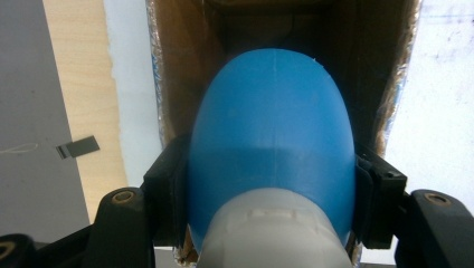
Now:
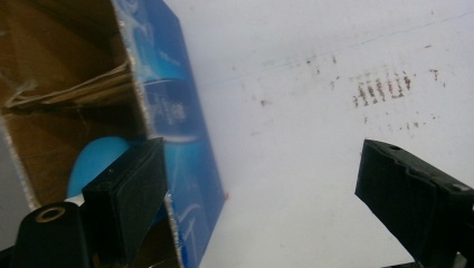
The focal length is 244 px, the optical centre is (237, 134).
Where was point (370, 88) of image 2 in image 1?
out of view
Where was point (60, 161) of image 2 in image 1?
[187, 68]
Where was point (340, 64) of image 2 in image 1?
out of view
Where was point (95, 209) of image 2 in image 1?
on the gripper
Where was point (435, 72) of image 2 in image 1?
out of view
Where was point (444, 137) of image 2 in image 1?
out of view
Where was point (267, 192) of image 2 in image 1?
hidden
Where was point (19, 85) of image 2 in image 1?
out of view
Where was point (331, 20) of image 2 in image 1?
out of view
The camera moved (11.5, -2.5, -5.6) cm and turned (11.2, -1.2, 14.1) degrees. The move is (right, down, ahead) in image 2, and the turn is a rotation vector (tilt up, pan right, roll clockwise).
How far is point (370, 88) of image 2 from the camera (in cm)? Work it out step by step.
In image 1: out of view, so can't triangulate
Depth ≈ 30.4 cm
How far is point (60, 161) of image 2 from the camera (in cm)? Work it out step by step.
In image 1: (187, 68)
Lens distortion: small
Without the rotation = (187, 68) rotated by (-11.2, 1.2, -14.1) degrees = (185, 130)
Disparity in x = 185 - 60 = 125 px
Pixels from centre = 185 - 237 = -52 px
Depth = (focal length * move right - pixels from centre * move ahead) / disparity = (244 * 11.5 - (-52) * (-5.6)) / 125 = (2806 - 291.2) / 125 = 2514.8 / 125 = 20.1 cm
